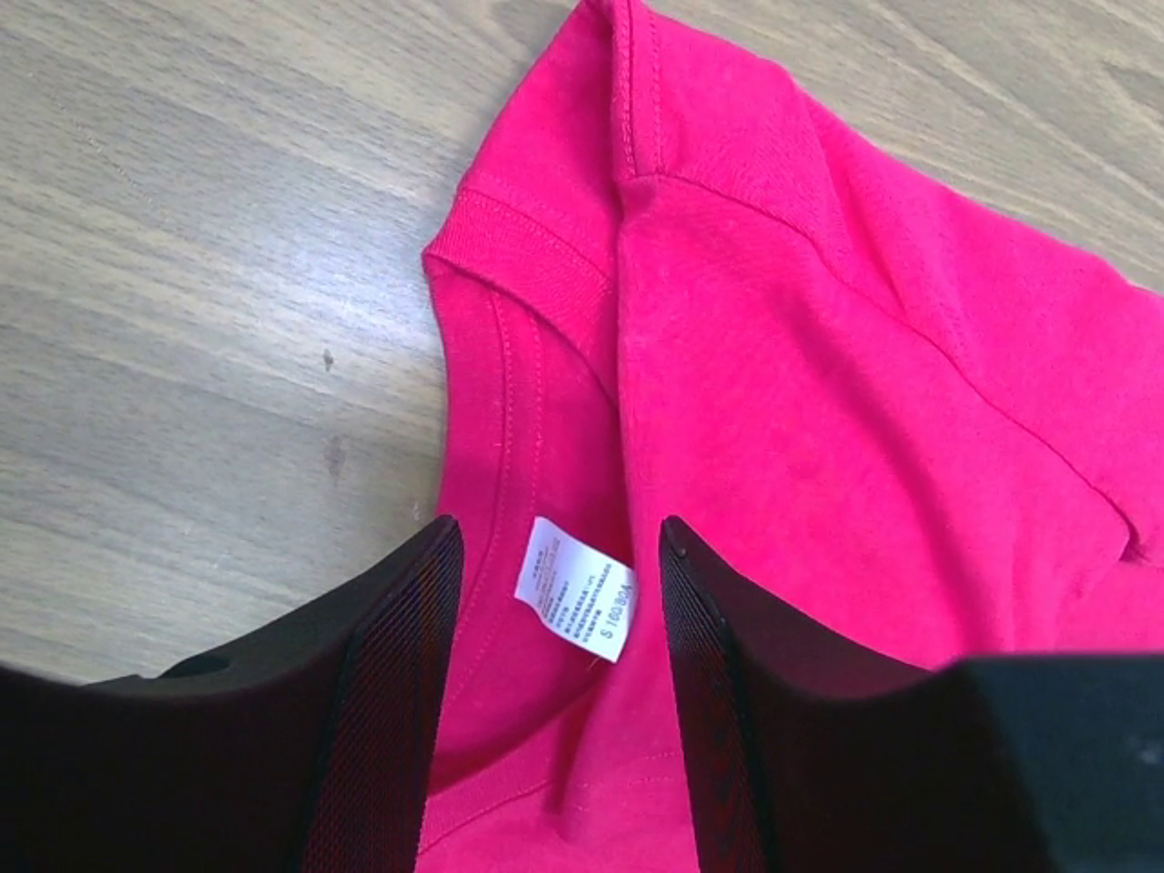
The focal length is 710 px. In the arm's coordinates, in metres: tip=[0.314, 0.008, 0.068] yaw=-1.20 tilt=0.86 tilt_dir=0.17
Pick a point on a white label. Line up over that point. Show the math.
White label: at (579, 590)
Going straight down, the gripper lands at: (523, 494)
Gap right in the image ≈ 0.012 m
Gap up in the image ≈ -0.024 m
Image right, in the arm's axes = (cos(yaw), sin(yaw)) = (cos(-1.20), sin(-1.20)) = (0.362, -0.932)
Image up, in the arm's axes = (-sin(yaw), cos(yaw)) = (0.932, 0.362)
Move = gap right · image right + gap up · image up = 0.012 · (0.362, -0.932) + (-0.024) · (0.932, 0.362) = (-0.018, -0.020) m
Goal = tip + move = (0.314, 0.008) + (-0.018, -0.020) = (0.296, -0.012) m
Length of the move = √((-0.018)² + (-0.020)²) = 0.027 m
Lined up already (within 0.02 m)? 0.027 ≥ 0.02, so no
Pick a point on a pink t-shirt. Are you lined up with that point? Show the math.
Pink t-shirt: at (717, 317)
Going straight down, the gripper lands at: (523, 494)
Gap right in the image ≈ 0.055 m
Gap up in the image ≈ 0.050 m
Image right, in the arm's axes = (cos(yaw), sin(yaw)) = (cos(-1.20), sin(-1.20)) = (0.362, -0.932)
Image up, in the arm's axes = (-sin(yaw), cos(yaw)) = (0.932, 0.362)
Move = gap right · image right + gap up · image up = 0.055 · (0.362, -0.932) + 0.050 · (0.932, 0.362) = (0.067, -0.033) m
Goal = tip + move = (0.314, 0.008) + (0.067, -0.033) = (0.381, -0.025) m
Length of the move = √(0.067² + (-0.033)²) = 0.075 m
Lined up (within 0.02 m)? 0.075 ≥ 0.02, so no
